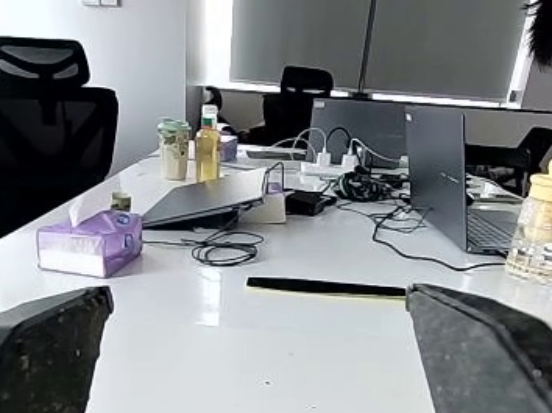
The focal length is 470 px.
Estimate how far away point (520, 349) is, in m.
0.06
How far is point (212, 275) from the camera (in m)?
0.65
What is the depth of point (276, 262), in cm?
71.5
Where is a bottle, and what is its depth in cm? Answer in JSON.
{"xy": [551, 220], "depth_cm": 68.1}
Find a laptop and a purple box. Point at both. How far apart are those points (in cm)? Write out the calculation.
Laptop: at (440, 175), depth ≈ 88.1 cm
Purple box: at (103, 243), depth ≈ 60.0 cm
Difference across the image ≈ 55.9 cm
Depth difference = 88.1 - 60.0 = 28.1 cm
Total distance = sqrt(difference across the image^2 + depth difference^2) = sqrt(55.9^2 + 28.1^2) = 62.6 cm
